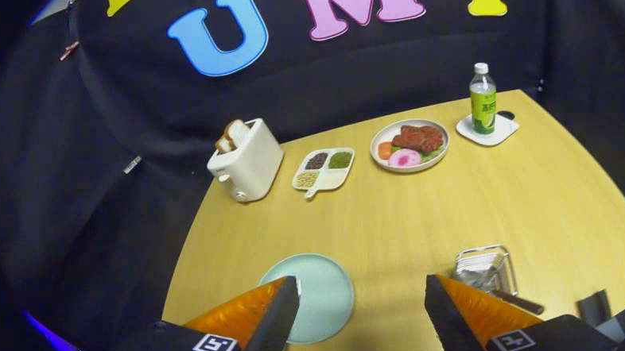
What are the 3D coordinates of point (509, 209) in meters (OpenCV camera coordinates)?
(0.361, 0.073, 0.380)

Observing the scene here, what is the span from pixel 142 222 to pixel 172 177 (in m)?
0.296

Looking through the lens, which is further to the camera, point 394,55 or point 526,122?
point 394,55

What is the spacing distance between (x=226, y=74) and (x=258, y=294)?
872 mm

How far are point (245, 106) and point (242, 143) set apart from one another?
0.264m

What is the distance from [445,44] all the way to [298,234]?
774 mm

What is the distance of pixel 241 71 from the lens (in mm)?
795

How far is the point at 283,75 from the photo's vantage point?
800 millimetres

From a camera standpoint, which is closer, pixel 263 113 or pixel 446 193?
pixel 446 193

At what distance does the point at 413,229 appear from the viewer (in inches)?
18.02

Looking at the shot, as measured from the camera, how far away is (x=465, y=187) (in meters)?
0.472

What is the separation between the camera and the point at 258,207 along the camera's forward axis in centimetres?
72.1

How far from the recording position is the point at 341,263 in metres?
0.469

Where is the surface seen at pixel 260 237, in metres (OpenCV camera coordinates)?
(-0.132, 0.172, 0.616)

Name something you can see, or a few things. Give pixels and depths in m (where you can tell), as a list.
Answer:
- white coaster [491,138]: 0.529 m
- bottle [483,99]: 0.467 m
- plate [318,295]: 0.429 m
- dark handle [518,302]
- wooden table [484,217]: 0.397 m

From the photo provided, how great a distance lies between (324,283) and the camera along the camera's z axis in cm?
44.2

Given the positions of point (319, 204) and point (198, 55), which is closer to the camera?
point (319, 204)

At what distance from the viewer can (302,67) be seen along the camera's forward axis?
774mm
